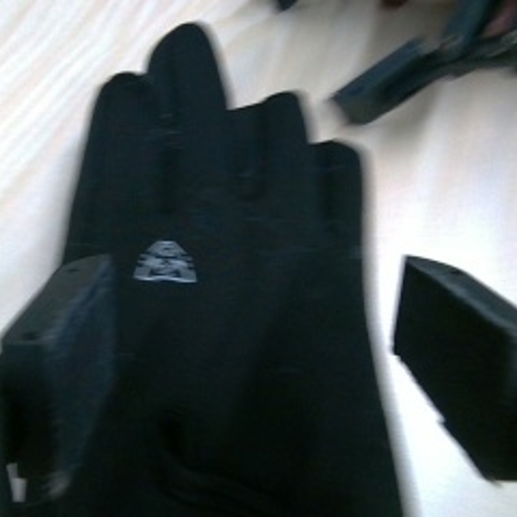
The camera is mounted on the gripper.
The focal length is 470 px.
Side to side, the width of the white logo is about 19mm.
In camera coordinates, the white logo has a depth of 169mm.
